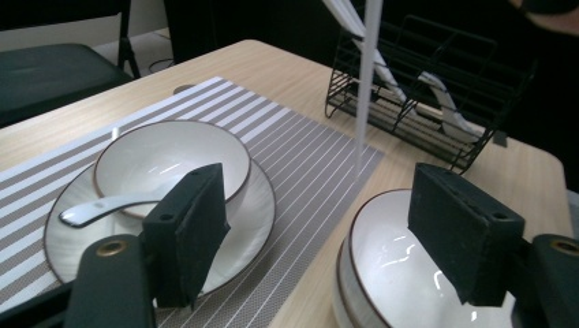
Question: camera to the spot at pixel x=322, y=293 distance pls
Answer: Roughly 0.247 m.

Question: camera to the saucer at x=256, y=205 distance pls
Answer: Roughly 0.284 m.

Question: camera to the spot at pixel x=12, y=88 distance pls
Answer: Roughly 0.774 m.

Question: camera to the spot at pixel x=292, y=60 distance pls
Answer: Roughly 0.585 m.

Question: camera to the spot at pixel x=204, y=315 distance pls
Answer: Roughly 0.221 m.

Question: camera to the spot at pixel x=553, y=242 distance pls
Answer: Roughly 0.061 m.

